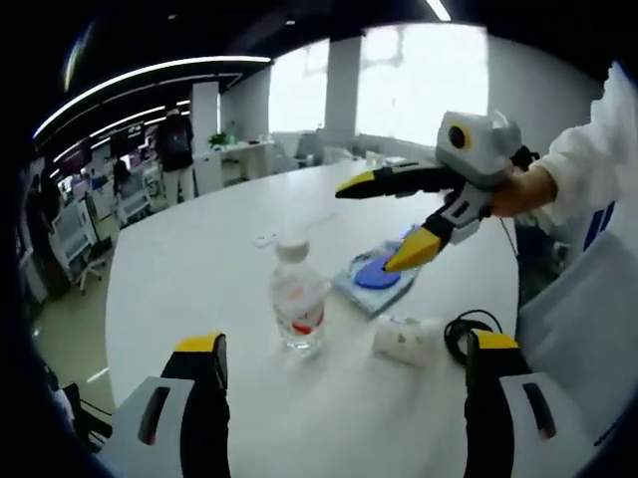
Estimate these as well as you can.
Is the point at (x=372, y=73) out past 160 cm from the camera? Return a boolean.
True
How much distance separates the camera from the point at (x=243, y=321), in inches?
12.2 in
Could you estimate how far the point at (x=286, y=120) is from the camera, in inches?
139.6 in
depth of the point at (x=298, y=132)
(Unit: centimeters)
333.8 cm
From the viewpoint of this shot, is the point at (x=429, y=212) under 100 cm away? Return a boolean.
True
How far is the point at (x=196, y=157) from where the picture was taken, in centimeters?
225.0 cm
